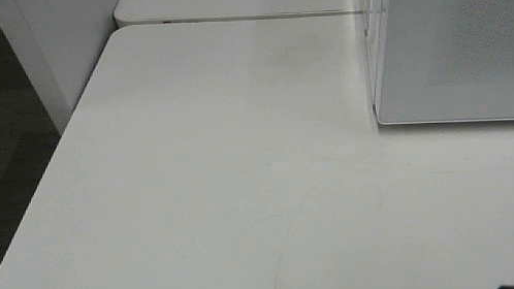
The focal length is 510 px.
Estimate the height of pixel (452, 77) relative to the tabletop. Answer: Relative to the tabletop, the height of pixel (452, 77) is 7.0 centimetres.
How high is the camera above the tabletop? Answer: The camera is 36.3 centimetres above the tabletop.
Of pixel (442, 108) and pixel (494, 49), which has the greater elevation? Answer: Of pixel (442, 108) and pixel (494, 49), pixel (494, 49) is higher.
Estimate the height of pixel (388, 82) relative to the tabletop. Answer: Pixel (388, 82) is 6.8 centimetres above the tabletop.
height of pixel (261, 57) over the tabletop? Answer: Pixel (261, 57) is 0.0 centimetres above the tabletop.
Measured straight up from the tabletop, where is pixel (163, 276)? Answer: Measured up from the tabletop, pixel (163, 276) is at 0.0 centimetres.
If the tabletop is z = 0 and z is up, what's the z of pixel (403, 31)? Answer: Measured up from the tabletop, pixel (403, 31) is at 12.2 centimetres.
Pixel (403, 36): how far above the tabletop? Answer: Pixel (403, 36) is 11.8 centimetres above the tabletop.
